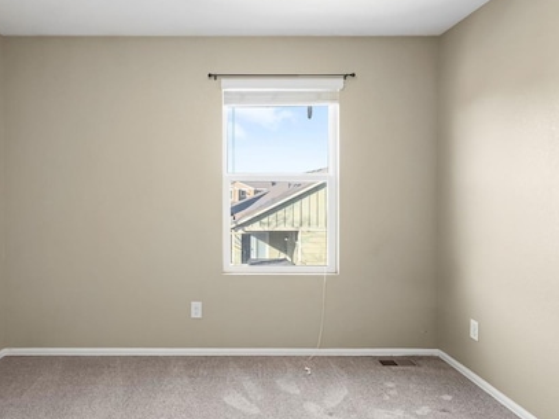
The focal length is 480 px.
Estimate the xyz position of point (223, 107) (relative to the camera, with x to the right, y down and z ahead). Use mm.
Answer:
(-432, -772, 3591)

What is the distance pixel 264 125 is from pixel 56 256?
6.20ft

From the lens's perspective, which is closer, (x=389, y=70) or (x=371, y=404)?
(x=371, y=404)

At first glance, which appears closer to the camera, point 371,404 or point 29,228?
point 371,404

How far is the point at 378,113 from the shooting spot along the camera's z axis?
147 inches

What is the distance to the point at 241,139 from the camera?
12.3 ft

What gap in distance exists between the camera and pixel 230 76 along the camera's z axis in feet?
11.7

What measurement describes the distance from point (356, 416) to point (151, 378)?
1.33 metres

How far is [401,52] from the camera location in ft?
12.2

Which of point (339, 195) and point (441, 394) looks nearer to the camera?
point (441, 394)

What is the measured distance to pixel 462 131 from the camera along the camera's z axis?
3452mm

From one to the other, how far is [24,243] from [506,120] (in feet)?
11.1

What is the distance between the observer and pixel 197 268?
11.9ft

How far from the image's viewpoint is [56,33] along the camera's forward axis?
11.1ft

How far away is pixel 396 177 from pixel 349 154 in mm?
400

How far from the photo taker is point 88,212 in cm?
352

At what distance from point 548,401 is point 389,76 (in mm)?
2335

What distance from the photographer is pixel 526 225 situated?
2.78 meters

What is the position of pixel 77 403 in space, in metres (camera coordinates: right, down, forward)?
(-1.19, 1.14, 2.74)

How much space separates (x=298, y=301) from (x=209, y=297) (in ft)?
2.24

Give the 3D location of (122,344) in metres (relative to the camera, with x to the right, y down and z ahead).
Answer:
(-1.20, 1.03, 3.58)
